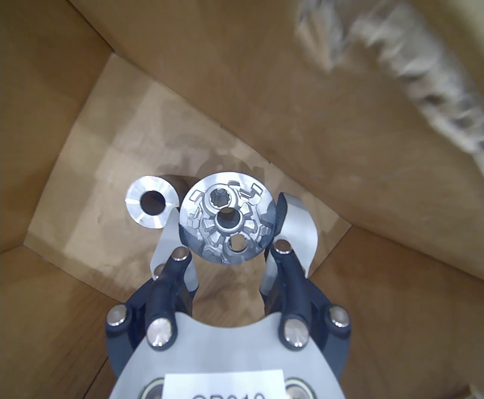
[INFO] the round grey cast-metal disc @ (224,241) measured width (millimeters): 55
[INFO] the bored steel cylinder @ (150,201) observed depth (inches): 5.4
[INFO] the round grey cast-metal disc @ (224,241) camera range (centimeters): 10.5
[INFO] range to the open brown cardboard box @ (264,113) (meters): 0.087
